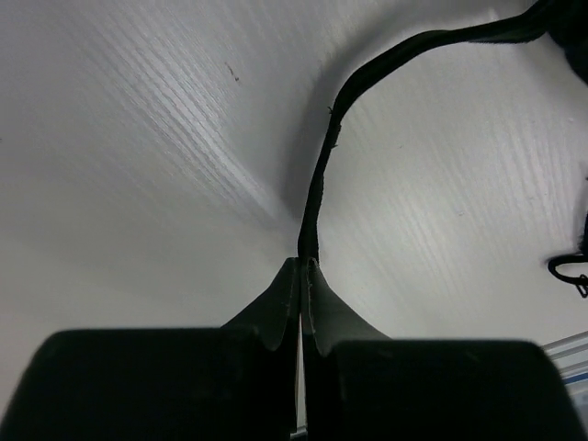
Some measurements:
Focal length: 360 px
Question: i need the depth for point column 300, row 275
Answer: 12.1 cm.

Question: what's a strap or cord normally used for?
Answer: it's normally used for holding, tying or carrying things.

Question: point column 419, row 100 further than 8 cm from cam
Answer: Yep.

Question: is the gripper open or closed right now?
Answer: it looks closed, or very nearly, with the fingertips together.

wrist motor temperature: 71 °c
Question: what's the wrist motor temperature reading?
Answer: 71 °c

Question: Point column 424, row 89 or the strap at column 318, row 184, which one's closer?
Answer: Point column 424, row 89.

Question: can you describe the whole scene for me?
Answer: a dark gripper reaches in from the bottom over a pale, faintly streaked surface. a long black strip of fabric or cord curves from its tips up to the top right, where there's more dark material. a thin black loop sits near the right edge.

